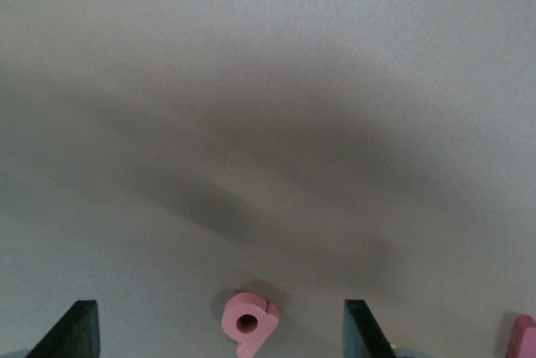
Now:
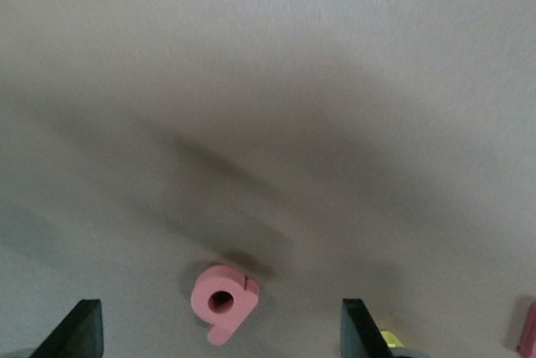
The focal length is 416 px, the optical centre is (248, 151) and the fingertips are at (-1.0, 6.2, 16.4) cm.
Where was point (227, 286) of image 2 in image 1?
[252, 310]
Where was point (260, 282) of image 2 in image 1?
[279, 305]
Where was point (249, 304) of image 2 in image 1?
[271, 325]
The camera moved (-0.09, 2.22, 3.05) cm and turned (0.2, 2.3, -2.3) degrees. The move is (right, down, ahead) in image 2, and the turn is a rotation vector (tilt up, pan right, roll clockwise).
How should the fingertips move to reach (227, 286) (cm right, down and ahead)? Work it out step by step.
Match in image 1: (252, 310)
Lens distortion: small
With the camera's turn undone = (252, 310) rotated by (-0.2, -2.3, 2.3) degrees = (229, 311)
Disparity in y = 311 − 286 = 25 px
Pixels from centre = 311 − 151 = 160 px
Depth = (focal length × move down − pixels from centre × move ahead) / disparity = (416 × 2.22 − 160 × 3.05) / 25 = (923.52 − 488) / 25 = 435.52 / 25 = 17.4 cm
Right of the camera = (x − centre x) × depth / focal length = (227 − 248) × 17.4 / 416 = -0.9 cm
Down from the camera = (y − centre y) × depth / focal length = (286 − 151) × 17.4 / 416 = 5.6 cm
From the fingertips = (right, down, depth) − fingertips = (-0.9, 5.6, 17.4) − (-1.0, 6.2, 16.4) = (0.1, -0.6, 1.0) cm
Would the fingertips close on that exact spot? maybe
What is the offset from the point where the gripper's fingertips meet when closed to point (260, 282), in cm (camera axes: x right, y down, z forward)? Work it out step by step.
Match in image 1: (279, 305)
Lens distortion: small
With the camera's turn undone = (279, 305) rotated by (-0.2, -2.3, 2.3) degrees = (256, 307)
Disparity in y = 307 − 282 = 25 px
Pixels from centre = 307 − 151 = 156 px
Depth = (focal length × move down − pixels from centre × move ahead) / disparity = (416 × 2.22 − 156 × 3.05) / 25 = (923.52 − 475.8) / 25 = 447.72 / 25 = 17.9 cm
Right of the camera = (x − centre x) × depth / focal length = (260 − 248) × 17.9 / 416 = 0.5 cm
Down from the camera = (y − centre y) × depth / focal length = (282 − 151) × 17.9 / 416 = 5.6 cm
From the fingertips = (right, down, depth) − fingertips = (0.5, 5.6, 17.9) − (-1.0, 6.2, 16.4) = (1.5, -0.6, 1.5) cm
Would the fingertips close on that exact spot? no
